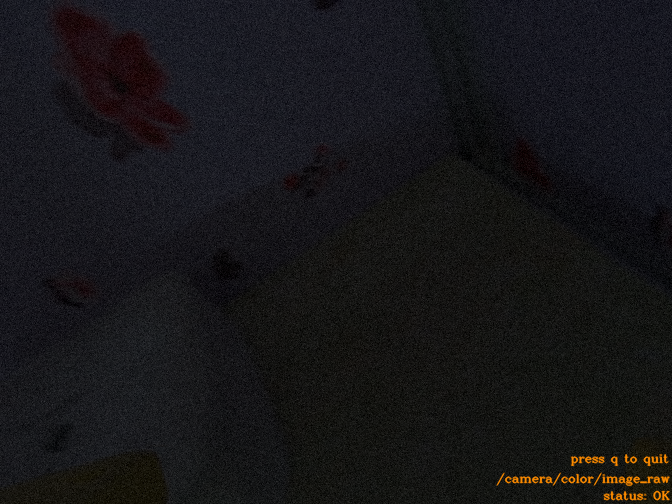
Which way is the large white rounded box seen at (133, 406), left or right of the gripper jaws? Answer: left
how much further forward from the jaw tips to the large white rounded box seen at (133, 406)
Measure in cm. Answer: about 18.1 centimetres
